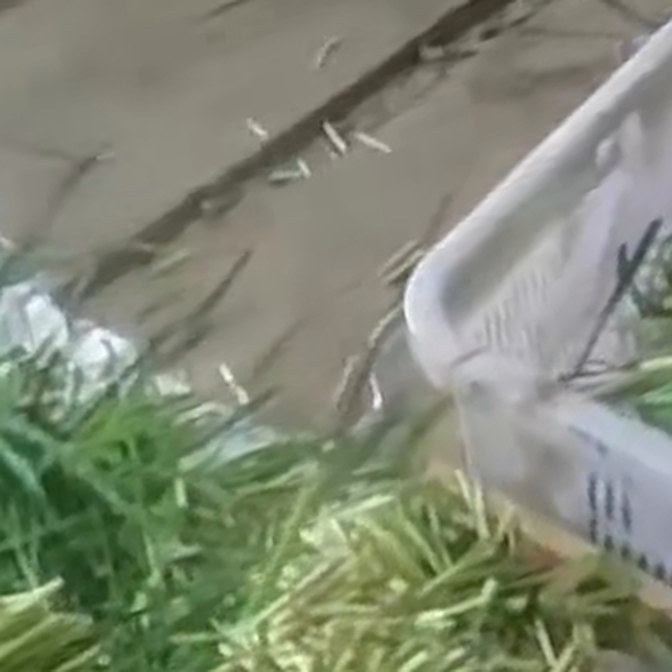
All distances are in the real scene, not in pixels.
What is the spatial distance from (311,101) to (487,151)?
26.5 centimetres

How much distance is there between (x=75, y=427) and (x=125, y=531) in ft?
0.51

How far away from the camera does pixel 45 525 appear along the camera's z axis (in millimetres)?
1132

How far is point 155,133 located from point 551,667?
108.1 centimetres

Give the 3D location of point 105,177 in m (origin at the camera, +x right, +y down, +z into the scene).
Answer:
(-0.258, -0.179, 1.624)

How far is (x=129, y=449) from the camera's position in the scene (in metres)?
1.21

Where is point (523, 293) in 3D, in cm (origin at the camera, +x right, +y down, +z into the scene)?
(12.1, -2.8, 90.5)

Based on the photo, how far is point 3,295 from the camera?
1456 mm

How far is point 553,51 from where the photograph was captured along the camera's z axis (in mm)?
1708

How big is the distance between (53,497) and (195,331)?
0.29 metres

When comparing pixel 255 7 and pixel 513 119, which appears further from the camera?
pixel 255 7

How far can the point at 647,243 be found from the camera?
1.04 meters

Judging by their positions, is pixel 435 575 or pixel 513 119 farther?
pixel 513 119

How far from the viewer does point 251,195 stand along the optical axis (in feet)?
5.20

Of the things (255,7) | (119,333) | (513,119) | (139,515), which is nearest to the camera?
(139,515)

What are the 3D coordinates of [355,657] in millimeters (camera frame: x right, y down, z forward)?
(10, 166, 734)

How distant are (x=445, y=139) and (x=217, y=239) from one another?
0.28 meters

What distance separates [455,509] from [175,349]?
60.2 cm

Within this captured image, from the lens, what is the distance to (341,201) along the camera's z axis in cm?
154.4

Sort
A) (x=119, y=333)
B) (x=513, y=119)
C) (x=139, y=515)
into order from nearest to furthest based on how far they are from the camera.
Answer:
(x=139, y=515)
(x=119, y=333)
(x=513, y=119)

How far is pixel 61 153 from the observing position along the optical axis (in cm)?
165.1

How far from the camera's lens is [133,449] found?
3.989 ft

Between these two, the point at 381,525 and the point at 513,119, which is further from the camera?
the point at 513,119
